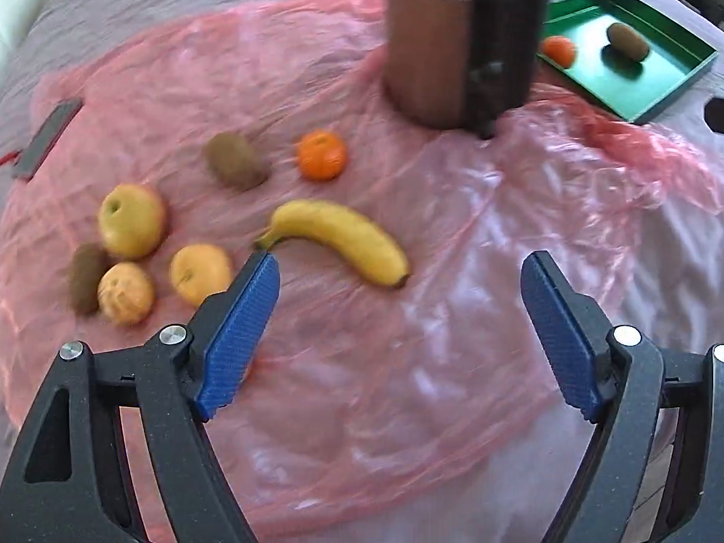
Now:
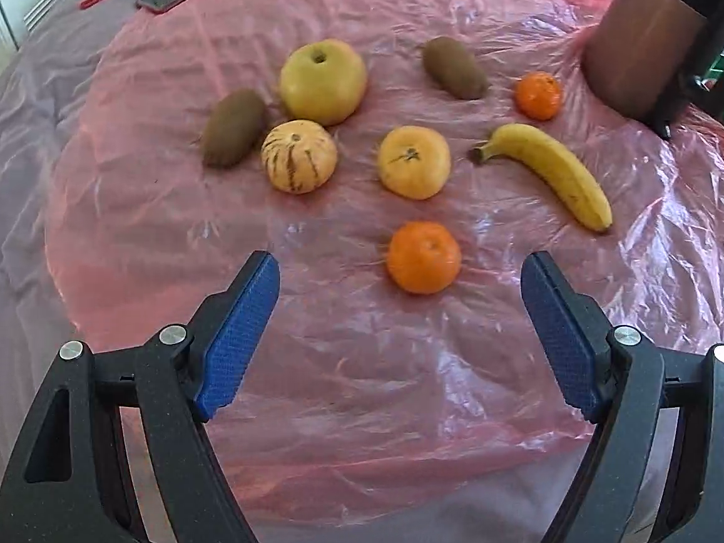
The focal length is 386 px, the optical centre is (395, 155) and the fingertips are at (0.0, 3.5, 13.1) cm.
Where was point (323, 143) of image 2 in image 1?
[131, 283]
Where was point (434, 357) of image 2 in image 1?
[243, 441]
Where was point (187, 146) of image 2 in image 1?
[63, 303]
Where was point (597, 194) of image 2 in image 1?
[377, 249]
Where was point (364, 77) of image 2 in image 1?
[159, 205]
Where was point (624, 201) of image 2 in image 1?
[424, 240]
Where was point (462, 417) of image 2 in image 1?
[270, 487]
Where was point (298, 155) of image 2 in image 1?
[117, 298]
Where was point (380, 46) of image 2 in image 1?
[171, 164]
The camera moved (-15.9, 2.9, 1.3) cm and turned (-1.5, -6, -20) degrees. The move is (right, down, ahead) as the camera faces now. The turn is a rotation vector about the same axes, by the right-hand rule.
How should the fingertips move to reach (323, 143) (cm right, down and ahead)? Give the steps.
Match in image 1: (131, 283)
Lens distortion: too large to triangulate
Depth ≈ 25.6 cm
Right of the camera = (x − centre x) × depth ÷ focal length = (323 − 395) × 25.6 ÷ 386 = -4.8 cm
Down from the camera = (y − centre y) × depth ÷ focal length = (143 − 155) × 25.6 ÷ 386 = -0.8 cm
Offset = (right, down, depth) − fingertips = (-4.8, -0.8, 25.6) − (0.0, 3.5, 13.1) = (-4.8, -4.3, 12.5) cm
Between the fingers? no
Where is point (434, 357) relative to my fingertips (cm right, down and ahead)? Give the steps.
Match in image 1: (243, 441)
Lens distortion: too large to triangulate
Depth ≈ 19.1 cm
Right of the camera ≈ 2.1 cm
Down from the camera ≈ 11.1 cm
Offset = (right, down, depth) − fingertips = (2.1, 11.1, 19.1) − (0.0, 3.5, 13.1) = (2.1, 7.6, 6.0) cm
Between the fingers? no
